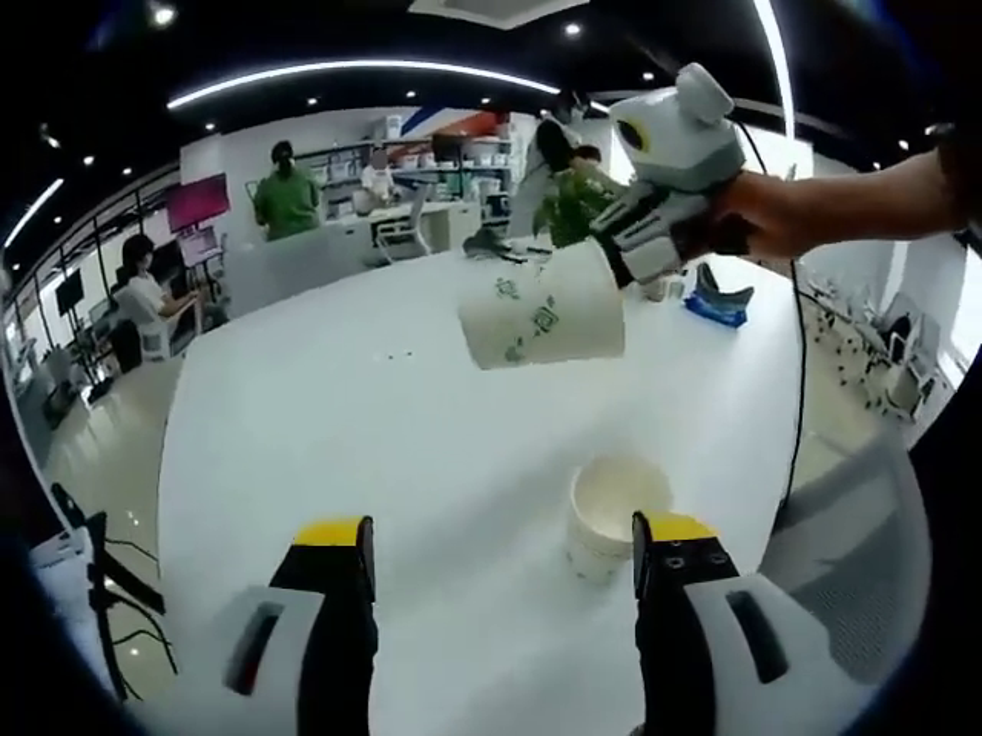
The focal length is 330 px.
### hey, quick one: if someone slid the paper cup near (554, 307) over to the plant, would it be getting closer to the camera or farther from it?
farther

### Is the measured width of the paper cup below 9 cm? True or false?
True.

